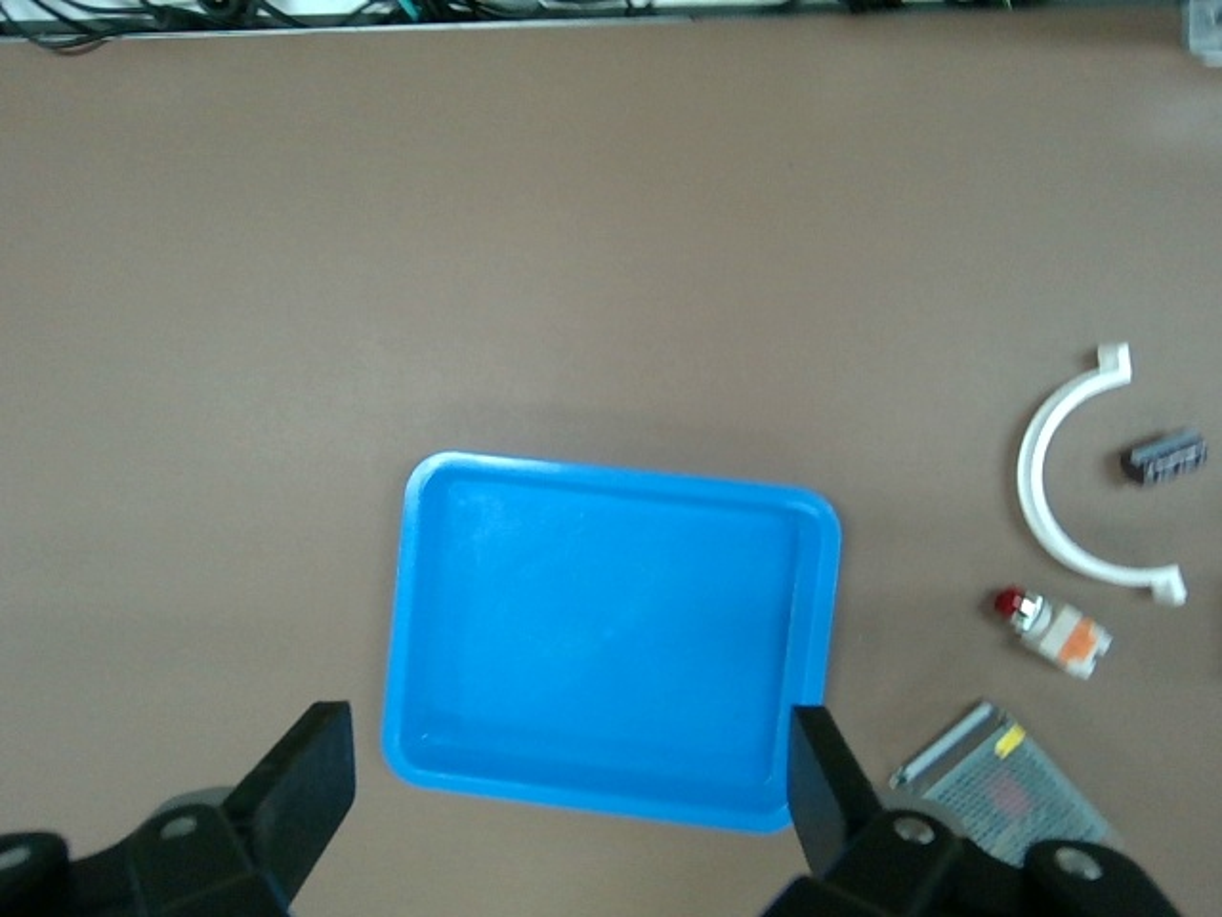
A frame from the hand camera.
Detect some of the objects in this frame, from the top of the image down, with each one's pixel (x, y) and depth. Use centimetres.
- white curved plastic part: [1165, 583], 55.7 cm
- small bottle with red cap: [1058, 633], 55.3 cm
- blue plastic tray: [594, 639], 59.1 cm

